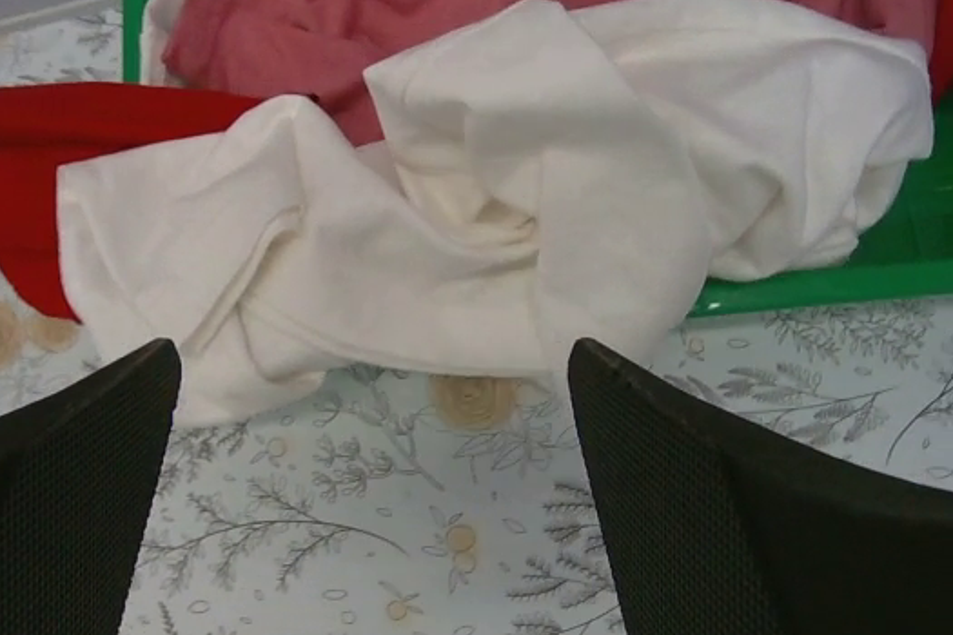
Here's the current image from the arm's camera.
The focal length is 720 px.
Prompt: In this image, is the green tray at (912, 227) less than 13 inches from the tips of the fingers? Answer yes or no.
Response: yes

